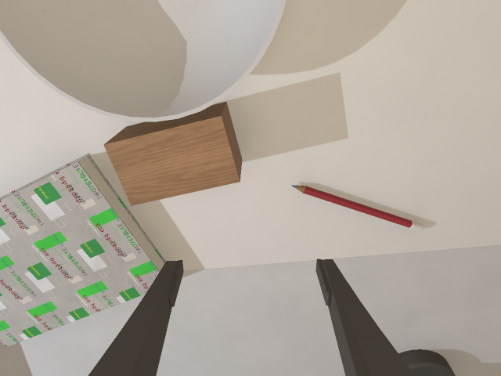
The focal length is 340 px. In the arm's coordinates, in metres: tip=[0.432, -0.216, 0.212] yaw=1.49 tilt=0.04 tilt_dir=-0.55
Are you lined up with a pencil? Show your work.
Pencil: at (360, 207)
Going straight down, the gripper lands at: (252, 146)
Error right in the picture ≈ 0.101 m
Error up in the picture ≈ -0.058 m
Picture right, in the arm's axes = (cos(yaw), sin(yaw)) = (cos(1.49), sin(1.49)) = (0.081, 0.997)
Picture up, in the arm's axes = (-sin(yaw), cos(yaw)) = (-0.997, 0.081)
Move = error right × picture right + error up × picture up = 0.101 × (0.081, 0.997) + (-0.058) × (-0.997, 0.081) = (0.066, 0.096) m
Target = tip + move = (0.432, -0.216) + (0.066, 0.096) = (0.498, -0.120) m
Distance to move = √(0.066² + 0.096²) = 0.116 m
Lined up (within 0.02 m)? 0.116 ≥ 0.02, so no
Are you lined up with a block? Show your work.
Block: at (176, 155)
Going straight down, the gripper lands at: (252, 146)
Error right in the picture ≈ -0.056 m
Error up in the picture ≈ 0.011 m (measured in the arm's xy plane; from this camera angle, the point appears below the landing spot)
Picture right, in the arm's axes = (cos(yaw), sin(yaw)) = (cos(1.49), sin(1.49)) = (0.081, 0.997)
Picture up, in the arm's axes = (-sin(yaw), cos(yaw)) = (-0.997, 0.081)
Move = error right × picture right + error up × picture up = -0.056 × (0.081, 0.997) + 0.011 × (-0.997, 0.081) = (-0.016, -0.055) m
Target = tip + move = (0.432, -0.216) + (-0.016, -0.055) = (0.416, -0.271) m
Distance to move = √((-0.016)² + (-0.055)²) = 0.057 m
Lined up (within 0.02 m)? 0.057 ≥ 0.02, so no
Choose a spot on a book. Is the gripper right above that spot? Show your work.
Book: at (68, 251)
Going straight down, the gripper lands at: (252, 146)
Error right in the picture ≈ -0.179 m
Error up in the picture ≈ -0.099 m
Picture right, in the arm's axes = (cos(yaw), sin(yaw)) = (cos(1.49), sin(1.49)) = (0.081, 0.997)
Picture up, in the arm's axes = (-sin(yaw), cos(yaw)) = (-0.997, 0.081)
Move = error right × picture right + error up × picture up = -0.179 × (0.081, 0.997) + (-0.099) × (-0.997, 0.081) = (0.084, -0.186) m
Target = tip + move = (0.432, -0.216) + (0.084, -0.186) = (0.516, -0.402) m
Distance to move = √(0.084² + (-0.186)²) = 0.204 m
Lined up (within 0.02 m)? 0.204 ≥ 0.02, so no
